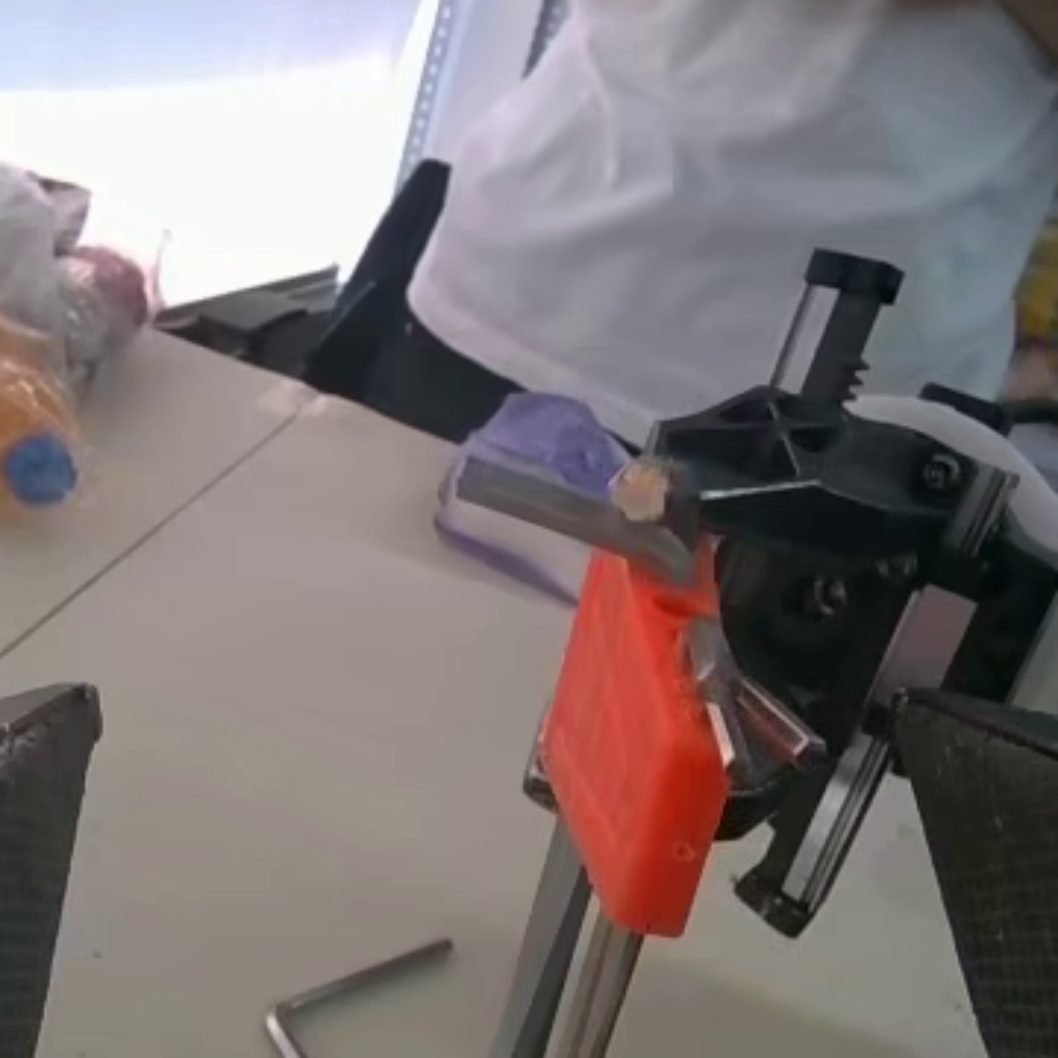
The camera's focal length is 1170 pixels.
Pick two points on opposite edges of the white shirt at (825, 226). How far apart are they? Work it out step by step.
True size ≈ 36.0 cm
Edges: (498, 109), (1012, 293)
Size in the image = √((1012 − 498)² + (293 − 109)²) = 546 px
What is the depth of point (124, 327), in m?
0.63
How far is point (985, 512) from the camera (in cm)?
16.0
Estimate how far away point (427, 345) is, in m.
0.82
